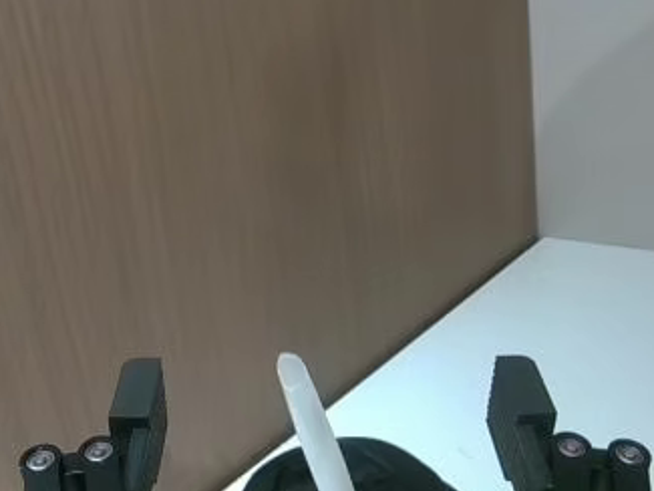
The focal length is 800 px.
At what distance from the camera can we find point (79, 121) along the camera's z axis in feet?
1.155

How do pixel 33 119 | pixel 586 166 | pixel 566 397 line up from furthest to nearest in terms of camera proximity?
pixel 586 166
pixel 566 397
pixel 33 119

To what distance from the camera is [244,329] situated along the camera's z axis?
46.0 cm

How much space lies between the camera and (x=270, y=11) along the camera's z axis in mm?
439

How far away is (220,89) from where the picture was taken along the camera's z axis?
41.7cm

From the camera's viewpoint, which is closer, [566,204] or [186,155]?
[186,155]

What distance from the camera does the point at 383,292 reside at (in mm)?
570

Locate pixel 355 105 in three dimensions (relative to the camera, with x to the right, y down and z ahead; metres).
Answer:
(0.018, -0.091, 0.513)

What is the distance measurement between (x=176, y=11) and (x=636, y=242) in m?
0.484

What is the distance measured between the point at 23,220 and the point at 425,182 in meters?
0.330

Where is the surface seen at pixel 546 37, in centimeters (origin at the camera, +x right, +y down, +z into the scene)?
(18.9, -18.0, 68.4)

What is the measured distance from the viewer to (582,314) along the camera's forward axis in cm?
60.9

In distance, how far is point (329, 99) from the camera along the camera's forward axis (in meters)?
0.491

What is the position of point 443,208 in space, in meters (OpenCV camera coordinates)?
(0.090, -0.029, 0.620)

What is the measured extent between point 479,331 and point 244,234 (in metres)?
0.235

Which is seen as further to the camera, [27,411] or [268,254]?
[268,254]

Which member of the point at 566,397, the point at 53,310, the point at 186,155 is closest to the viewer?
the point at 53,310

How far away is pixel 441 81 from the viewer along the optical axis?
591 mm

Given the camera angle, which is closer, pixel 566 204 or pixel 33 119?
pixel 33 119

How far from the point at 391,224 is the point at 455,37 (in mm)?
154

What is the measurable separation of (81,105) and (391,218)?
26.8cm

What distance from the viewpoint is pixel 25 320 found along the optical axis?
34.4 centimetres

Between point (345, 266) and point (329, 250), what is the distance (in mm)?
23
